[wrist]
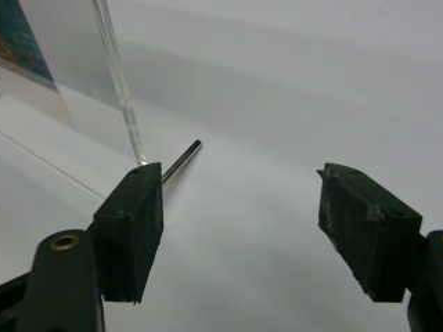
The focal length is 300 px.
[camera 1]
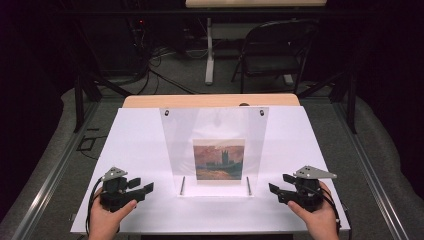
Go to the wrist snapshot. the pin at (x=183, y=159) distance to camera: 21.4 centimetres
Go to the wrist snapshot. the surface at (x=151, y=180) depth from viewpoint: 8.8 centimetres
